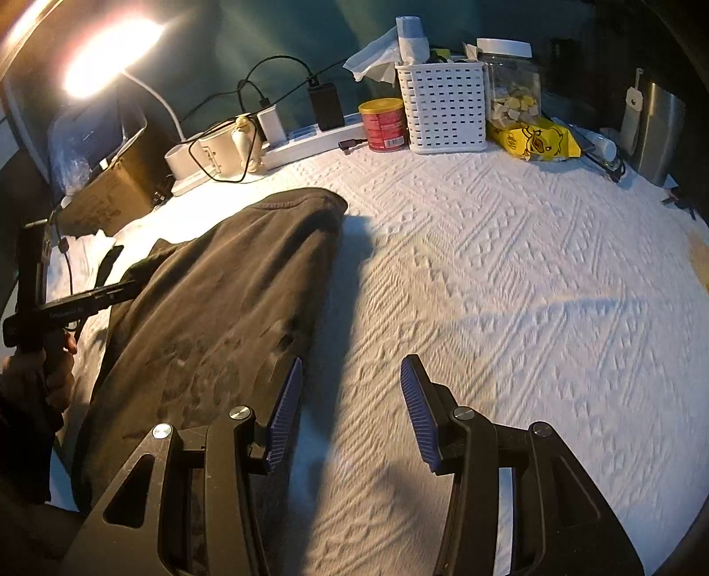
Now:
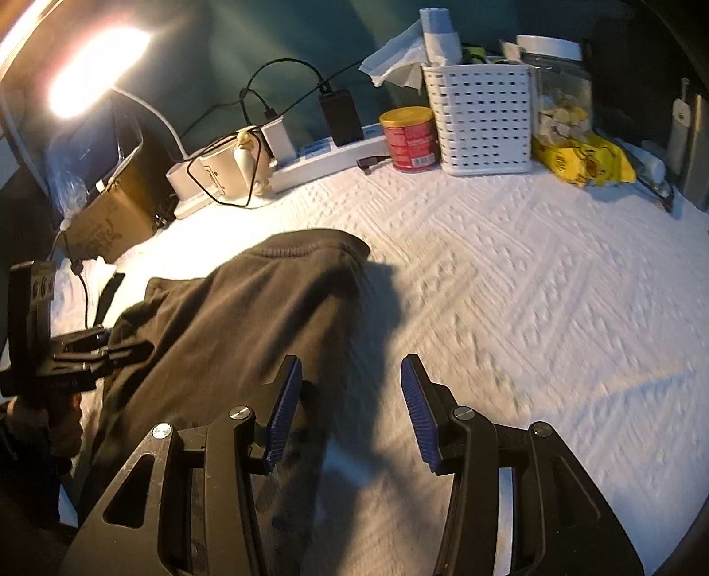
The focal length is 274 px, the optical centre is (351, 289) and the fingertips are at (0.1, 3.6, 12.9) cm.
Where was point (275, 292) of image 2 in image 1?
[273, 230]
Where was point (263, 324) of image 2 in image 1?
[262, 256]
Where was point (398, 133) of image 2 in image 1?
[373, 119]
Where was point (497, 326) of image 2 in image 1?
[448, 254]
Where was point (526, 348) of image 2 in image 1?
[472, 269]
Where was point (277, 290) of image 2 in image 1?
[274, 229]
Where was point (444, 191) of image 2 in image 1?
[410, 164]
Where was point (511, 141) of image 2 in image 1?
[468, 124]
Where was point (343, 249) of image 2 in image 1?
[327, 199]
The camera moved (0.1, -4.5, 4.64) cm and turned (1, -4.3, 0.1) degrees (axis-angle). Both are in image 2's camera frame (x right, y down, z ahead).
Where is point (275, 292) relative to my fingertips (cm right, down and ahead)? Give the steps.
Match in image 1: (273, 230)
Lens distortion: small
Without the rotation = (273, 230) rotated by (-1, 4.3, -0.1) degrees = (295, 236)
Shift in y = 236 − 292 = -56 px
Pixels from centre = 236 − 289 = -53 px
Depth = (focal length × move down − pixels from centre × move ahead) / shift = (274 × (-4.5) − (-53) × 4.64) / (-56) = (-1233 − (-245.92)) / (-56) = -987.08 / (-56) = 17.6 cm
Right of the camera = (x − centre x) × depth / focal length = (275 − 351) × 17.6 / 274 = -4.9 cm
Down from the camera = (y − centre y) × depth / focal length = (292 − 289) × 17.6 / 274 = 0.2 cm
Offset = (right, down, depth) − fingertips = (-4.9, 0.2, 17.6) − (0.1, 3.6, 12.9) = (-5.0, -3.4, 4.7) cm
Between the fingers? no
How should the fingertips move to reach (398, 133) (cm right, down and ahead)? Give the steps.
Match in image 1: (373, 119)
Lens distortion: too large to triangulate
Estimated depth ≈ 24.2 cm
Right of the camera ≈ 4.7 cm
Down from the camera ≈ -15.8 cm
Offset = (right, down, depth) − fingertips = (4.7, -15.8, 24.2) − (0.1, 3.6, 12.9) = (4.6, -19.4, 11.3) cm
Between the fingers? no
